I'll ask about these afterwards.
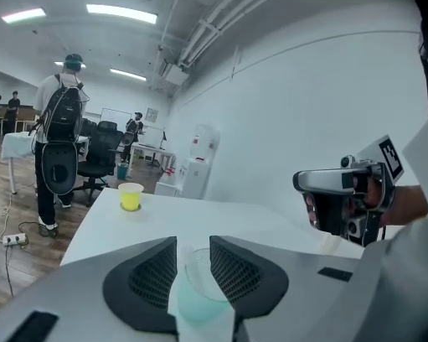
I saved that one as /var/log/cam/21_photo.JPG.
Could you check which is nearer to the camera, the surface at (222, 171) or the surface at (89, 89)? the surface at (222, 171)
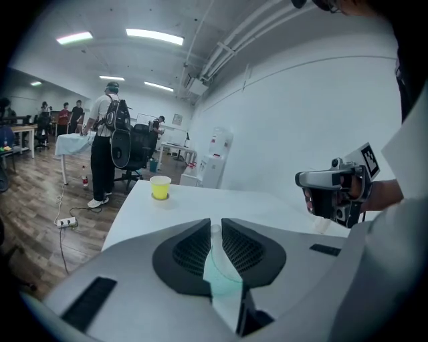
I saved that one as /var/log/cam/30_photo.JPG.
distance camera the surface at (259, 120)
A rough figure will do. about 3 ft
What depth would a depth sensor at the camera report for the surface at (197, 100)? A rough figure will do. about 14 ft
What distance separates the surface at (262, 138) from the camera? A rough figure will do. about 3 ft
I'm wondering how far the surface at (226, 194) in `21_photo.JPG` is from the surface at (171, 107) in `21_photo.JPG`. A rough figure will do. about 16 ft
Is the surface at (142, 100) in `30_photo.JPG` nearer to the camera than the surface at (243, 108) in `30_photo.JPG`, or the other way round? the surface at (243, 108) in `30_photo.JPG`
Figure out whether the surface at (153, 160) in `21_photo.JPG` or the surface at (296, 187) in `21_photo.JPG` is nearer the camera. the surface at (296, 187) in `21_photo.JPG`
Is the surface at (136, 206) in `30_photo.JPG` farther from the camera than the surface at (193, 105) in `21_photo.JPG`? no
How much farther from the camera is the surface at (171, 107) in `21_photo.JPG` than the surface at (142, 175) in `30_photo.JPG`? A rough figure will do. 9 ft
